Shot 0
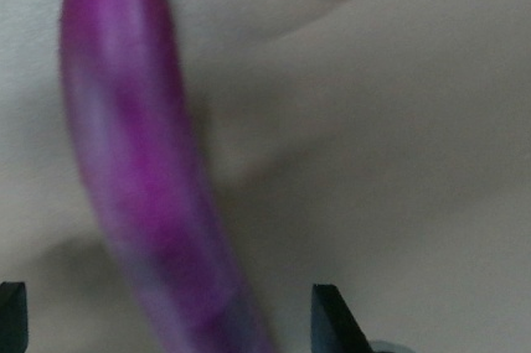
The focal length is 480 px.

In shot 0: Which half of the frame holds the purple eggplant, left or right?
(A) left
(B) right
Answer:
A
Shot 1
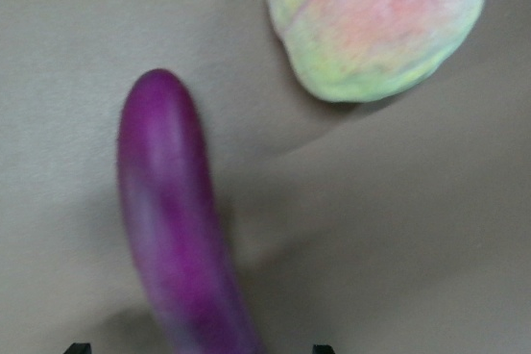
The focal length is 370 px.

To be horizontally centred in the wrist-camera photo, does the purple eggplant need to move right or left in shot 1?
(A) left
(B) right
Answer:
B
